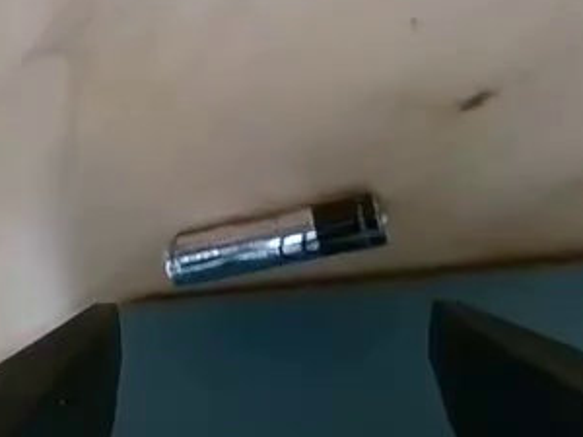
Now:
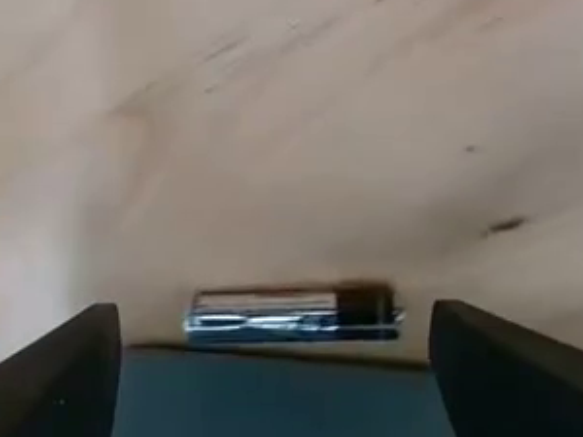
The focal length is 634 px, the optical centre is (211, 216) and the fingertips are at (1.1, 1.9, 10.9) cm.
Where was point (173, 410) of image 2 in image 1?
[173, 358]
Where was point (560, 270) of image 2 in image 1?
[545, 140]
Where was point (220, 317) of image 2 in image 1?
[200, 255]
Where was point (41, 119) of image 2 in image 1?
out of view
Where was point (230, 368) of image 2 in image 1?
[218, 305]
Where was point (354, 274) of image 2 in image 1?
[327, 183]
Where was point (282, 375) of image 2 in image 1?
[272, 304]
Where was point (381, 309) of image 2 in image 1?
[362, 217]
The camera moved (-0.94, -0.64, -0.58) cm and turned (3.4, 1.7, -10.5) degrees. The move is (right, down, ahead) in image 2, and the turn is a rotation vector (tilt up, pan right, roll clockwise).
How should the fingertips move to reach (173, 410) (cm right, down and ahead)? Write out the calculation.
Match in image 1: (173, 358)
Lens distortion: small
With the camera's turn undone = (173, 358) rotated by (-3.4, -1.7, 10.5) degrees = (124, 387)
Disparity in x = 124 - 173 = -49 px
Pixels from centre = 124 - 211 = -87 px
Depth = (focal length * move right - pixels from centre * move ahead) / disparity = (634 * (-0.94) - (-87) * (-0.58)) / (-49) = (-595.96 - 50.46) / (-49) = -646.42 / (-49) = 13.2 cm
Right of the camera = (x - centre x) * depth / focal length = (173 - 211) * 13.2 / 634 = -0.8 cm
Down from the camera = (y - centre y) * depth / focal length = (410 - 216) * 13.2 / 634 = 4.0 cm
From the fingertips = (right, down, depth) - fingertips = (-0.8, 4.0, 13.2) - (1.1, 1.9, 10.9) = (-1.9, 2.1, 2.3) cm
Between the fingers? no
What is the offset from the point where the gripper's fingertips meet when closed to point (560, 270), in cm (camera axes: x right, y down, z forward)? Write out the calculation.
Match in image 1: (545, 140)
Lens distortion: small
With the camera's turn undone = (545, 140) rotated by (-3.4, -1.7, 10.5) degrees = (525, 238)
Disparity in x = 525 - 560 = -35 px
Pixels from centre = 525 - 211 = 314 px
Depth = (focal length * move right - pixels from centre * move ahead) / disparity = (634 * (-0.94) - 314 * (-0.58)) / (-35) = (-595.96 - (-182.12)) / (-35) = -413.84 / (-35) = 11.8 cm
Right of the camera = (x - centre x) * depth / focal length = (560 - 211) * 11.8 / 634 = 6.5 cm
Down from the camera = (y - centre y) * depth / focal length = (270 - 216) * 11.8 / 634 = 1.0 cm
From the fingertips = (right, down, depth) - fingertips = (6.5, 1.0, 11.8) - (1.1, 1.9, 10.9) = (5.4, -0.9, 0.9) cm
Between the fingers? no
